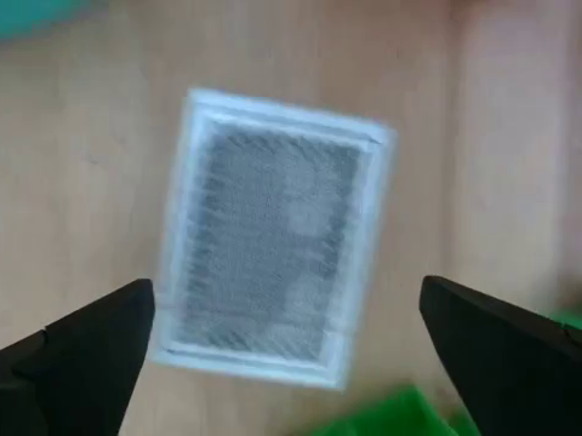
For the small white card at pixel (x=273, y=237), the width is 8 centimetres.
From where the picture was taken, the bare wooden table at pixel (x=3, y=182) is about 14 centimetres away.
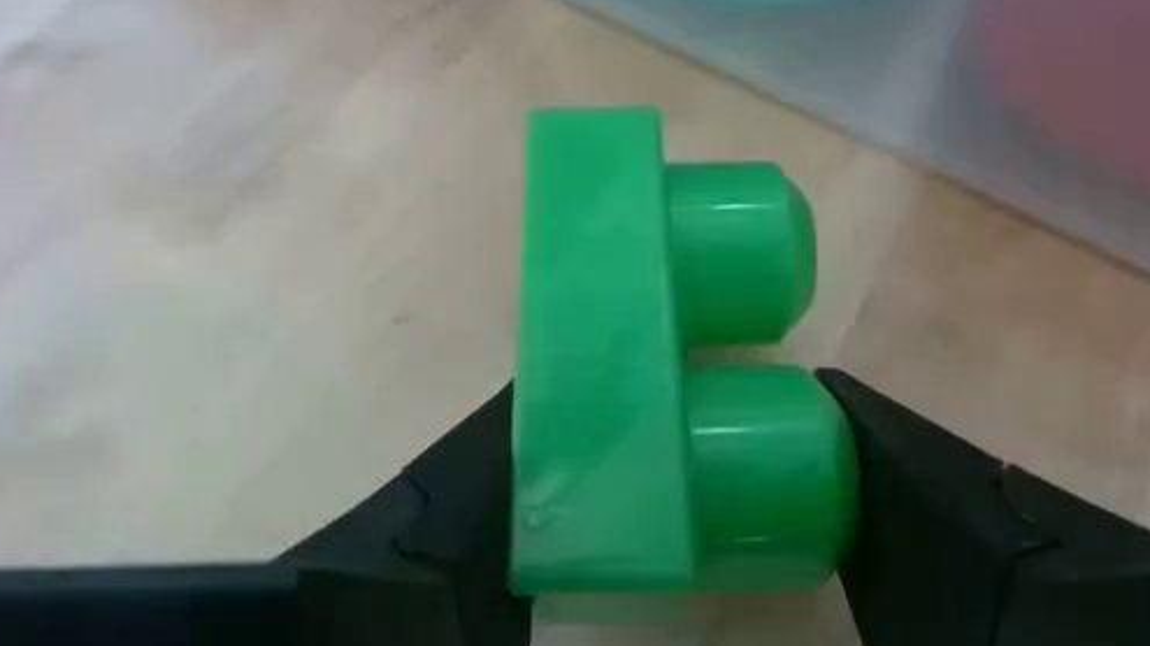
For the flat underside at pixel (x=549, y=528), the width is 2 centimetres.
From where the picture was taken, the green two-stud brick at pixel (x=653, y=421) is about 8 centimetres away.
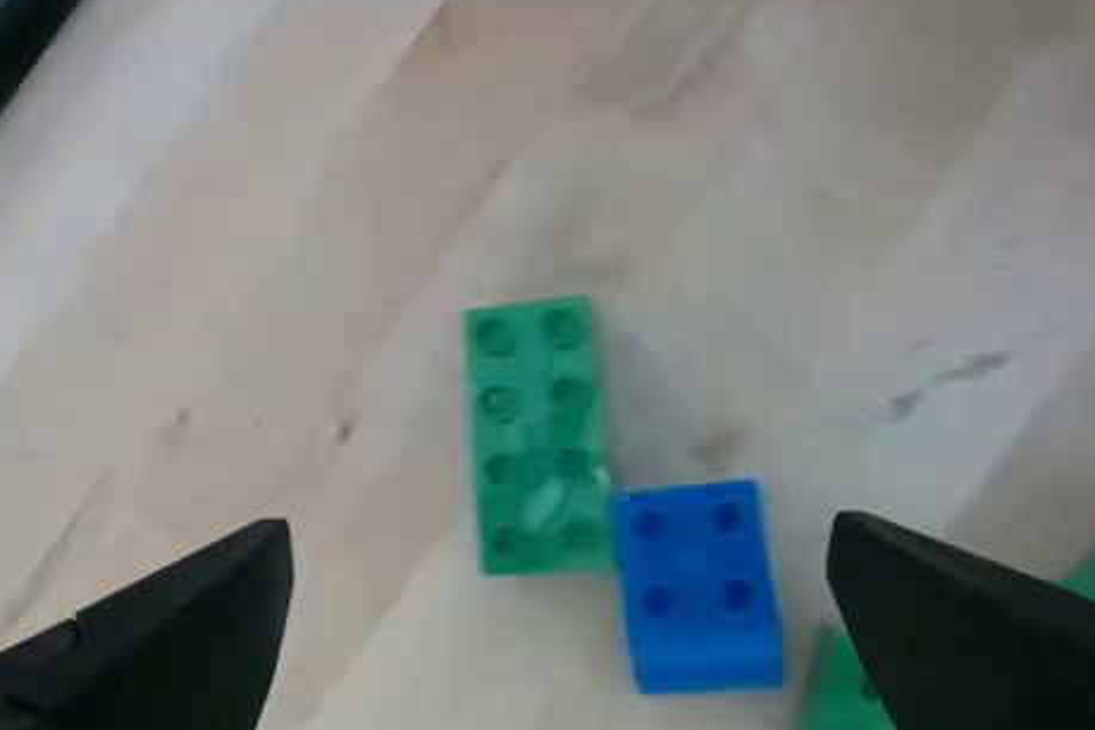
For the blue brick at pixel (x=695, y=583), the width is 3 centimetres.
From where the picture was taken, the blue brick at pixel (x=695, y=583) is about 16 centimetres away.
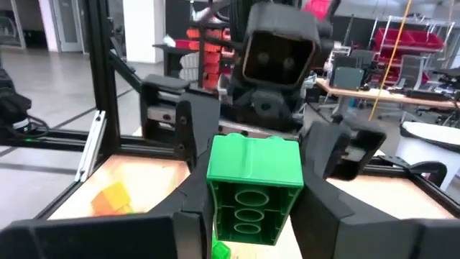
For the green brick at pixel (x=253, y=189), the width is 3 centimetres.
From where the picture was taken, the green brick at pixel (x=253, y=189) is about 8 centimetres away.
